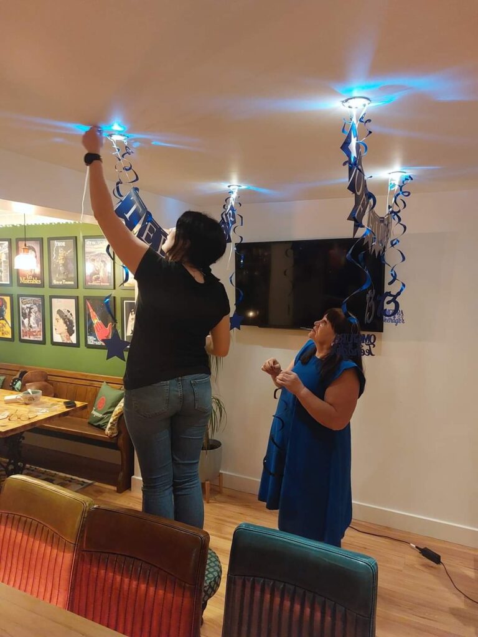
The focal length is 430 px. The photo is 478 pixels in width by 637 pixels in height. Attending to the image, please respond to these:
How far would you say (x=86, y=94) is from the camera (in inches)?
54.1

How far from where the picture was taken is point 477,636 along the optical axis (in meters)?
2.11

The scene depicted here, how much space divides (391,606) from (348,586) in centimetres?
164

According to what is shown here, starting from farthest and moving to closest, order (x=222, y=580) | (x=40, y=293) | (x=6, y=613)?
1. (x=40, y=293)
2. (x=222, y=580)
3. (x=6, y=613)

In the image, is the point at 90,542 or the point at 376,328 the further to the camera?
the point at 376,328

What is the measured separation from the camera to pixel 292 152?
1976 mm

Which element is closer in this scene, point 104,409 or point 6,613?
point 6,613

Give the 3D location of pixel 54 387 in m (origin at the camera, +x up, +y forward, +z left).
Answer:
(-0.69, 4.32, 1.83)

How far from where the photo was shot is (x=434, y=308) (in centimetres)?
289

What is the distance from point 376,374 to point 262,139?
6.31 ft

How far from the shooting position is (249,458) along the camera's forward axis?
11.6 feet

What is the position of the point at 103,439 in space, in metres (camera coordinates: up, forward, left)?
(-1.00, 3.58, 1.12)

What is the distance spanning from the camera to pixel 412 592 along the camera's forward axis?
7.92 feet

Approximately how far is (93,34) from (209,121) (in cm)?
61

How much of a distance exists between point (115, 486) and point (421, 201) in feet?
10.5

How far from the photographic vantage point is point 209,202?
3369 millimetres

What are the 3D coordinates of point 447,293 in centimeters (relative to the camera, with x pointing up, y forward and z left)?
(17, 285, -137)

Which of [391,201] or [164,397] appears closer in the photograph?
[164,397]

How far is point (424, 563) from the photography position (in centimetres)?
268

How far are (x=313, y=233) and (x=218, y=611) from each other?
7.95 ft

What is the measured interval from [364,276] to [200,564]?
225 cm

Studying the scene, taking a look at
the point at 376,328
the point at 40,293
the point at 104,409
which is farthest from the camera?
the point at 40,293

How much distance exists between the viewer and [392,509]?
308 centimetres
